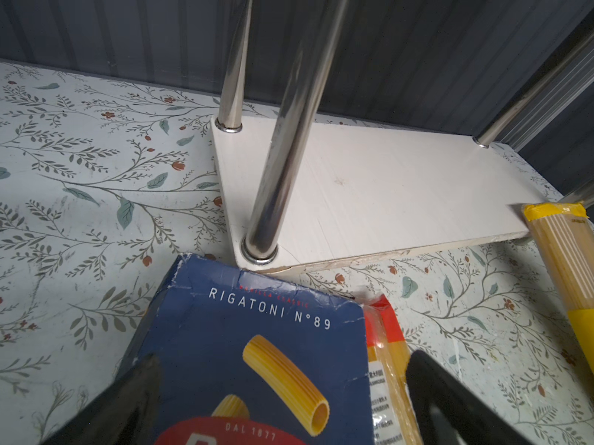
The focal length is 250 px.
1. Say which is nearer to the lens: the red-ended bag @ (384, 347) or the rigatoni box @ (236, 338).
rigatoni box
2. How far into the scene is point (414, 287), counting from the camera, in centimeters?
31.2
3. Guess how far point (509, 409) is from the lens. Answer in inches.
9.9
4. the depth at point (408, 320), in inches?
11.0
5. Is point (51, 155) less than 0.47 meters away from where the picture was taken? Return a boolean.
True
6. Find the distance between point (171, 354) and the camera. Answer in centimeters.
13.9
